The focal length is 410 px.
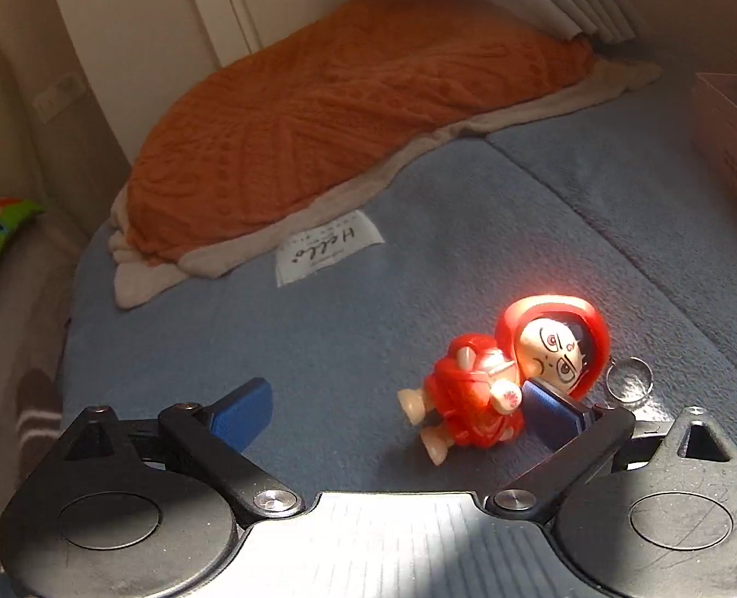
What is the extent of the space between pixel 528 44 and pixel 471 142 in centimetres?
15.8

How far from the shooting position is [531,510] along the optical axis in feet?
0.196

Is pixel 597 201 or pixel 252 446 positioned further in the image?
pixel 597 201

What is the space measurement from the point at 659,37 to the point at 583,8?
0.492 feet

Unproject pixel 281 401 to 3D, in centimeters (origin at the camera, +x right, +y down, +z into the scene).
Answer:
(-4.9, 5.7, 22.1)

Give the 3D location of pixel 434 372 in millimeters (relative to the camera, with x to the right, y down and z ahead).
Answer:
(25, 28, 154)

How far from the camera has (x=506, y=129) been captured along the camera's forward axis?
0.356 m

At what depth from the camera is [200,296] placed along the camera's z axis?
336mm

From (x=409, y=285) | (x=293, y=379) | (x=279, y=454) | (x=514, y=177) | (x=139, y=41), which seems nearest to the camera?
(x=279, y=454)

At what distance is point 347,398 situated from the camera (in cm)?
21.0

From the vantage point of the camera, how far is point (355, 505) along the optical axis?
0.206 ft

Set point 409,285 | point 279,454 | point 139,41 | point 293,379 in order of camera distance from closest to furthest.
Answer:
point 279,454
point 293,379
point 409,285
point 139,41

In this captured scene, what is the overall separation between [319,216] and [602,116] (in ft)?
0.977

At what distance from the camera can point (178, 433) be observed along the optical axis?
0.274 feet

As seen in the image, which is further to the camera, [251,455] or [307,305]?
[307,305]

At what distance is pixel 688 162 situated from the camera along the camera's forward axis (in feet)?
0.802

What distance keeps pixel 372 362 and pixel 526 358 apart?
3.87 inches

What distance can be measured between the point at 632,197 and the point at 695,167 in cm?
8.3

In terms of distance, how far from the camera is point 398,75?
0.380 meters

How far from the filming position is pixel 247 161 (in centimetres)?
37.4

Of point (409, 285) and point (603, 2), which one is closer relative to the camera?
point (409, 285)

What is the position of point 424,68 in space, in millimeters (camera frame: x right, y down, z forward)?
(56, -244, 383)

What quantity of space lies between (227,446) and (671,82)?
557 millimetres
